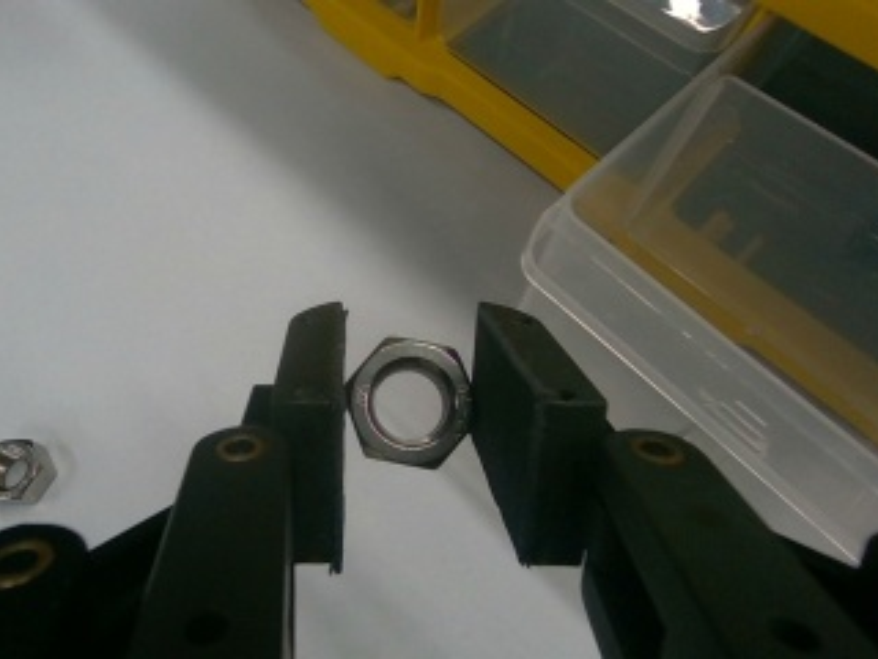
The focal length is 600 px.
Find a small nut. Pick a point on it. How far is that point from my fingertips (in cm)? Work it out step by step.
Where the fingertips would meet: pixel (402, 363), depth: about 11.2 cm
Small nut: pixel (15, 470), depth: about 21.4 cm
Forward = object depth - fingertip depth = 21.4 - 11.2 = 10.2 cm
Right of the fingertips: about -13.2 cm
Down from the fingertips: about 4.5 cm
Total distance = sqrt(forward^2 + right^2 + down^2) = sqrt(10.2^2 + (-13.2)^2 + 4.5^2) = 17.3 cm
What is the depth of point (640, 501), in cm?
6.2
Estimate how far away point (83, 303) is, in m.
0.243
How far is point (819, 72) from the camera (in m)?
0.171
